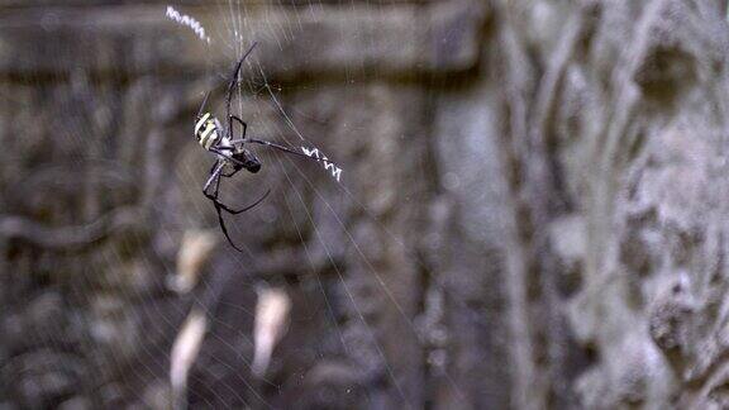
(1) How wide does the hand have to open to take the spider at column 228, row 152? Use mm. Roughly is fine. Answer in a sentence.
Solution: It measures about 32 mm.
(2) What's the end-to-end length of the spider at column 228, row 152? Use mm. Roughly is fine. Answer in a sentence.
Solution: I'd put the spider at column 228, row 152 at 62 mm.
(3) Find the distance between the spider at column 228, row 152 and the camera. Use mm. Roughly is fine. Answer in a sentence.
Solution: It's about 407 mm away.
